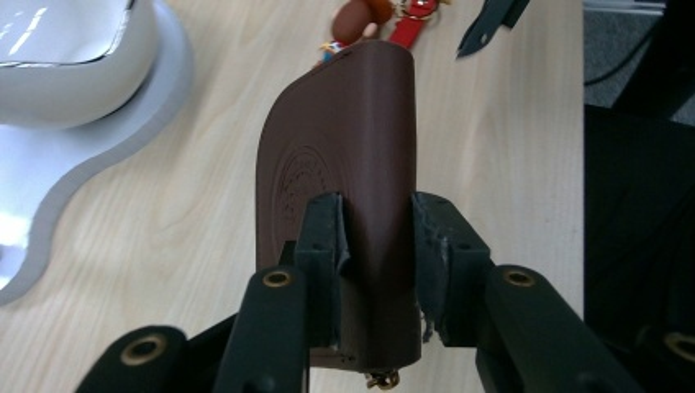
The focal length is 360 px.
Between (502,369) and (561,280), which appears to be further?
(561,280)

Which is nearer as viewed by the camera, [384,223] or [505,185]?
[384,223]

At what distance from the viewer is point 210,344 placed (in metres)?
0.066

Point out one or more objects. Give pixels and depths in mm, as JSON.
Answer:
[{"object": "brown leather case", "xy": [345, 172], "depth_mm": 105}]

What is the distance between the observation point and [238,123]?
10.07 inches

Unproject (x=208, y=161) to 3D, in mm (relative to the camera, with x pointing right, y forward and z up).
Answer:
(-96, 247, 25)

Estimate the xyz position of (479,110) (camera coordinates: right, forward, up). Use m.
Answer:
(0.090, 0.244, 0.059)

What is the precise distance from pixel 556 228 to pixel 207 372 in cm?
21.1

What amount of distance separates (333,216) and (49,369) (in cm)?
22.7

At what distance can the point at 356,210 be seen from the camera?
0.320ft

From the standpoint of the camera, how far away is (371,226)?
0.094 metres

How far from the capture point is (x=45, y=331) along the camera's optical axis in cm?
21.5

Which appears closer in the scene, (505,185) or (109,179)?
(505,185)

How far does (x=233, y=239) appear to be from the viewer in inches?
8.89

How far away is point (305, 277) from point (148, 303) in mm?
190

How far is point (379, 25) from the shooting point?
0.855 ft

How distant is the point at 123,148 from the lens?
0.246 metres
